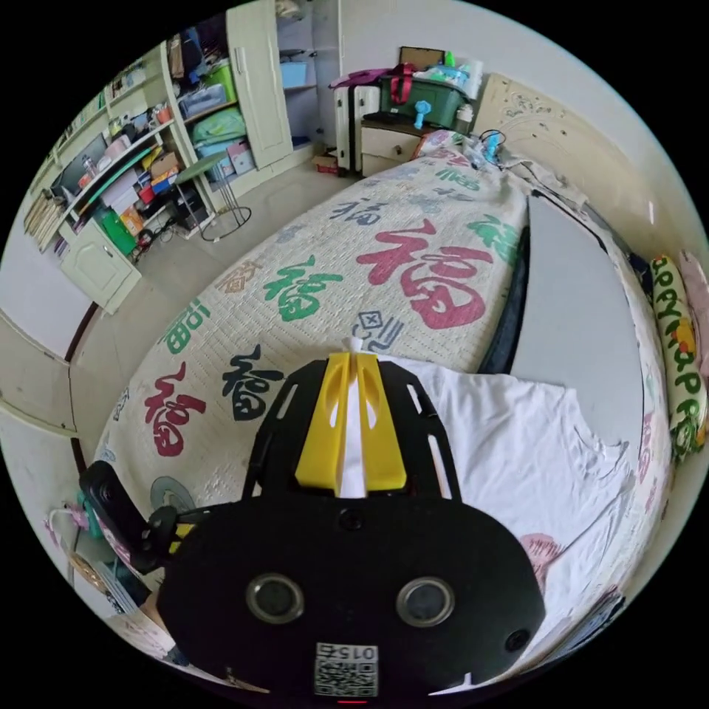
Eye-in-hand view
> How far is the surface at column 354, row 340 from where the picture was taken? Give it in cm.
around 31.9 cm
